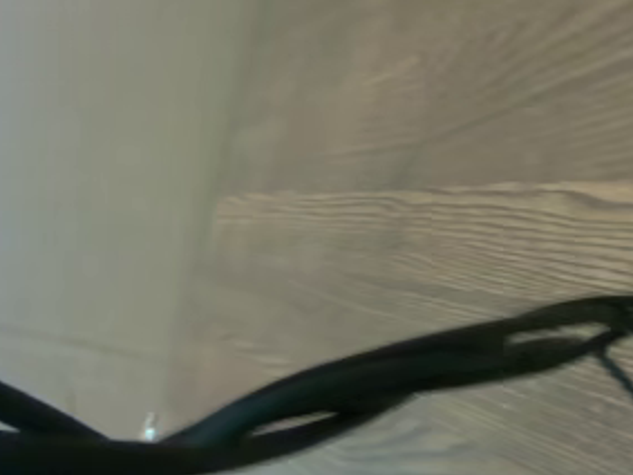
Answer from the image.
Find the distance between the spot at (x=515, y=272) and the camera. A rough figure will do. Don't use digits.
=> forty-three centimetres
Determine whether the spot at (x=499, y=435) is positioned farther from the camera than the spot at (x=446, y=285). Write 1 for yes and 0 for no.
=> 0
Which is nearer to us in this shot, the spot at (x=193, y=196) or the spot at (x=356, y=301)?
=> the spot at (x=356, y=301)
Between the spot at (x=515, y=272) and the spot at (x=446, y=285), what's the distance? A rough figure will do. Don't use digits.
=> seven centimetres
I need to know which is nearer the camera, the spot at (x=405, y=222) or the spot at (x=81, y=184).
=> the spot at (x=405, y=222)
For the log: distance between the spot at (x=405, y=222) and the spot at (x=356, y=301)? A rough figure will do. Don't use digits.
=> eight centimetres
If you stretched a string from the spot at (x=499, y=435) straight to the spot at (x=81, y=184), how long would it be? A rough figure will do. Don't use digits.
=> seventy-one centimetres
